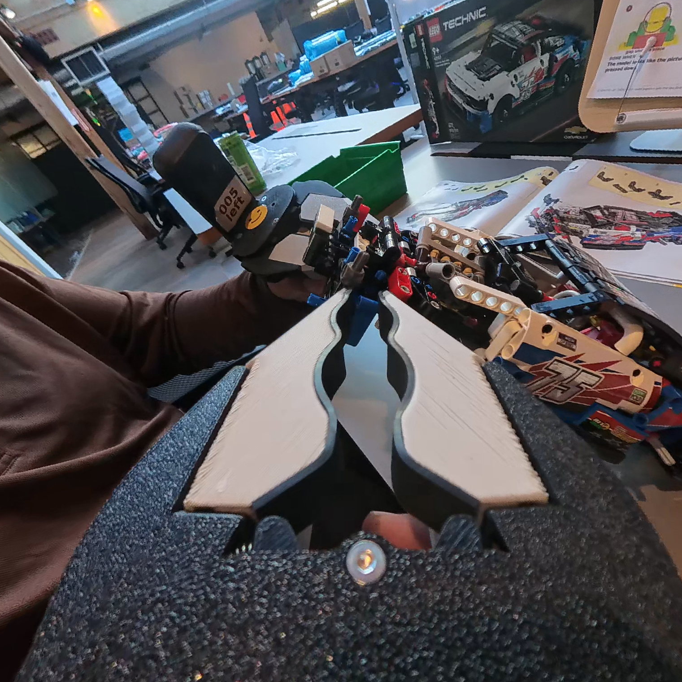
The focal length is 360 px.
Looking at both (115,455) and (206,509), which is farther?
(115,455)

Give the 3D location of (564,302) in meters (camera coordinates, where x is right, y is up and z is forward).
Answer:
(0.104, 0.018, 0.160)

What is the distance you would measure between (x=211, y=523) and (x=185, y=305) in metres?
0.439

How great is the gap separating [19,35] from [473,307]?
25.361 feet

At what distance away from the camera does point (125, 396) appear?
39.7 centimetres

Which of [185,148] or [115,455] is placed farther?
[115,455]

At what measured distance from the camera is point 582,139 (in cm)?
60.6

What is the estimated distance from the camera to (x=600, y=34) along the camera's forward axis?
1.546 feet

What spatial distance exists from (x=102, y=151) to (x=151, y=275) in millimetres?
2100

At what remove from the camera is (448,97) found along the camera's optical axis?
2.664ft

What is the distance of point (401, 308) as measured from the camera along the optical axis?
0.393 feet

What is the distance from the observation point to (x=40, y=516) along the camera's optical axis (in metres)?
0.276

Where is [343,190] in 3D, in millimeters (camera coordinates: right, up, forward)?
(7, 283, 670)

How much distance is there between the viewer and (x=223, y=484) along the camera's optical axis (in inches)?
2.70

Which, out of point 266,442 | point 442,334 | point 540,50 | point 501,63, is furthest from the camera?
point 501,63

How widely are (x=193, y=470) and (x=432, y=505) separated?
0.152 feet

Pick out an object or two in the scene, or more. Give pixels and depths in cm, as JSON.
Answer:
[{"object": "open instruction booklet", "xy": [666, 227], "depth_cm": 38.4}, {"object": "green bin", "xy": [362, 175], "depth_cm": 68.3}]

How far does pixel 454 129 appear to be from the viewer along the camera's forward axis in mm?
856
